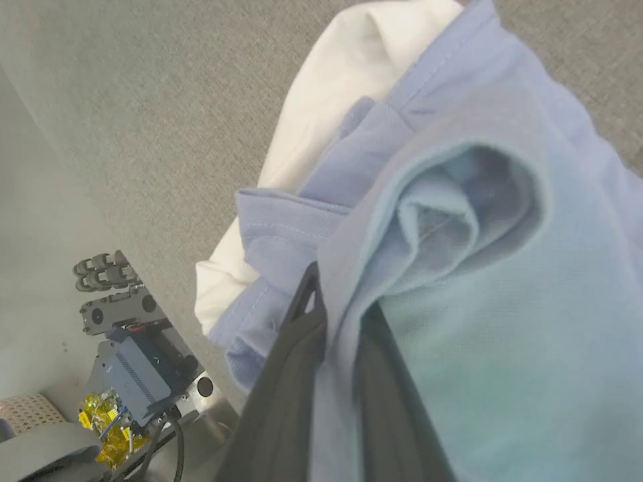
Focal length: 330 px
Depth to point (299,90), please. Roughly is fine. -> 147mm
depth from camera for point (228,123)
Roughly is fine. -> 165mm
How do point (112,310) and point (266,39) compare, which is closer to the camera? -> point (266,39)
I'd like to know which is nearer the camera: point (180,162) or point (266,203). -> point (266,203)
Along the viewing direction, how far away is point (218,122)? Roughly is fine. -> 167mm
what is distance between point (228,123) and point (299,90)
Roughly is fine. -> 41mm
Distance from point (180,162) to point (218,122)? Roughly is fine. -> 31mm
